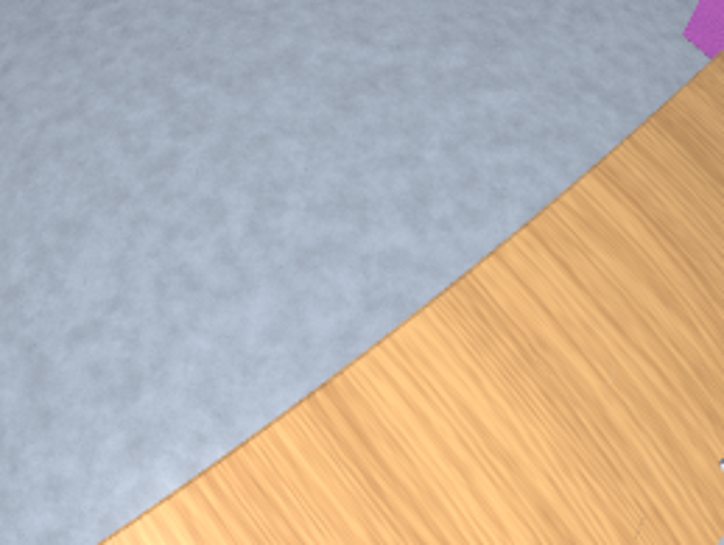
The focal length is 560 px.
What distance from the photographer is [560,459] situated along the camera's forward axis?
0.597 feet

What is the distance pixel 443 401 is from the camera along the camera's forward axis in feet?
0.62

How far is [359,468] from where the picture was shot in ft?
0.58

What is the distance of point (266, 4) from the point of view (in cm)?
148.9

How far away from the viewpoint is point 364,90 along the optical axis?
1332 millimetres

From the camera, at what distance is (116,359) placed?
1.01 metres

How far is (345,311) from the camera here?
1.07 metres

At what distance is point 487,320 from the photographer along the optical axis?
0.668 feet

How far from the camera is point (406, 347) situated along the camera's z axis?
197 millimetres

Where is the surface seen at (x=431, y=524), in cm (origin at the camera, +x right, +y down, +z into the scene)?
(2.6, 8.1, 17.1)
